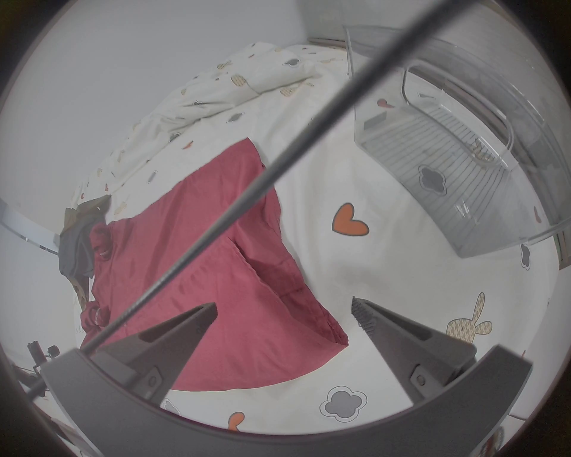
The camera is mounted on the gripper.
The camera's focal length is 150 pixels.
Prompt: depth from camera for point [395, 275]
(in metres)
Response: ~0.126 m

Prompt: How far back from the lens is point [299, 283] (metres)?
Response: ~0.141 m

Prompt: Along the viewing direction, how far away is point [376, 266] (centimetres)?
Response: ~13.4 cm

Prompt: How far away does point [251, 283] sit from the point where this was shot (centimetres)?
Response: ~14.1 cm

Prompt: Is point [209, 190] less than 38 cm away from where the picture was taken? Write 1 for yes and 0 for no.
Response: 1

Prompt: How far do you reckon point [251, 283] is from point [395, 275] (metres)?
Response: ~0.140 m

